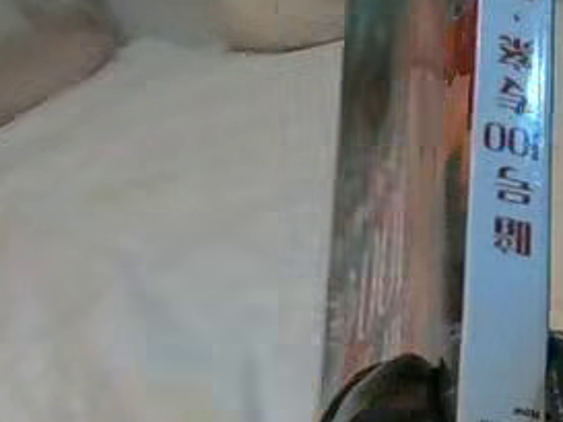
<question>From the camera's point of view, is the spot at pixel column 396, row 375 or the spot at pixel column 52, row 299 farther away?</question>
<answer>The spot at pixel column 52, row 299</answer>
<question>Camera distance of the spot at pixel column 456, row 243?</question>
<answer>9.3 cm</answer>
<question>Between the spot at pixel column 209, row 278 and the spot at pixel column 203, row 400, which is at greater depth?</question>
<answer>The spot at pixel column 209, row 278</answer>
